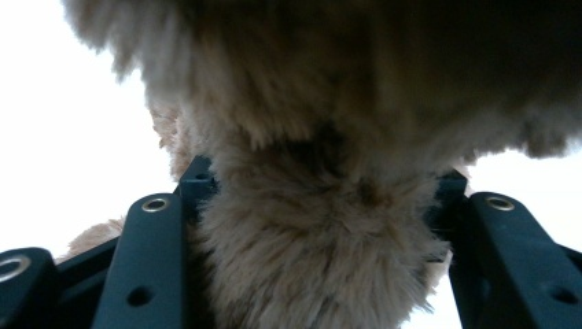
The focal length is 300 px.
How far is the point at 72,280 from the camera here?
0.07m

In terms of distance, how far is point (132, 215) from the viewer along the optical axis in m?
0.07

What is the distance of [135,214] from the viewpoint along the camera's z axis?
71 millimetres

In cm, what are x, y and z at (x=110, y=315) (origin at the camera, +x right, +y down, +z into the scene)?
(-2.9, 2.4, 4.7)

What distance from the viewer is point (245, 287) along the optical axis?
0.209 ft

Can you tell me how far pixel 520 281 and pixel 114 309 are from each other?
70 millimetres

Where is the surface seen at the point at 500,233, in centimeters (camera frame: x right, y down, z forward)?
(4.5, 1.5, 6.3)

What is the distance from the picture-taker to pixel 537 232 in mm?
63

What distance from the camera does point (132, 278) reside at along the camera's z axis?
53 millimetres

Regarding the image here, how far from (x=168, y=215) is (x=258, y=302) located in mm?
29

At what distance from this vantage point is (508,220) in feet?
0.22

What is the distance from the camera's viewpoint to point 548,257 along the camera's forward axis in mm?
57

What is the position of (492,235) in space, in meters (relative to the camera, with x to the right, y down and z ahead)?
(0.043, 0.015, 0.063)

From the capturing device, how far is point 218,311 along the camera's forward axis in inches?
2.44
